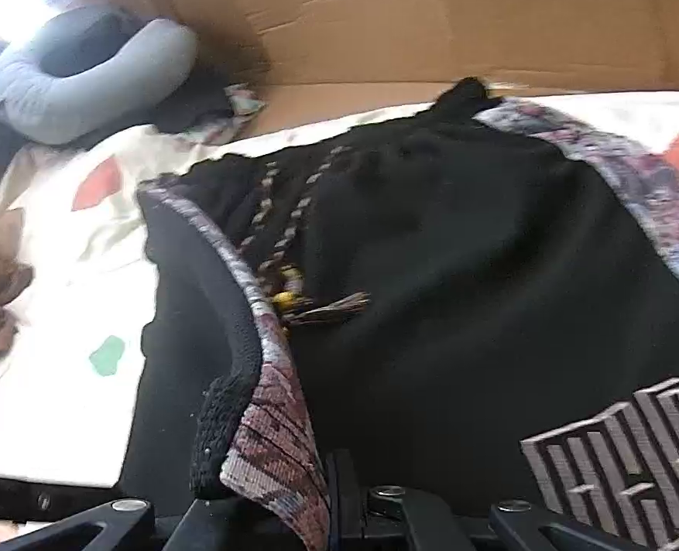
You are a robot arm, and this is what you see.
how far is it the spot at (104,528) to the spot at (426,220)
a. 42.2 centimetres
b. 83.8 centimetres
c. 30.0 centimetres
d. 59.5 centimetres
c.
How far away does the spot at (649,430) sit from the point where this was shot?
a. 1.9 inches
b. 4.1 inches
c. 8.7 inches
c.
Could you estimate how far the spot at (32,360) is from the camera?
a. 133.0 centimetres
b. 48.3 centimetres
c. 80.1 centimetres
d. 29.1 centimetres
b.
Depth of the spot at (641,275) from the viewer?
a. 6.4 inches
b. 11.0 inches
b.
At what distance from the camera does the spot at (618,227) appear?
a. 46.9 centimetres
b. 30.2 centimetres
b.
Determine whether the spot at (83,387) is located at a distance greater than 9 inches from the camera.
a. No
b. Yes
b.
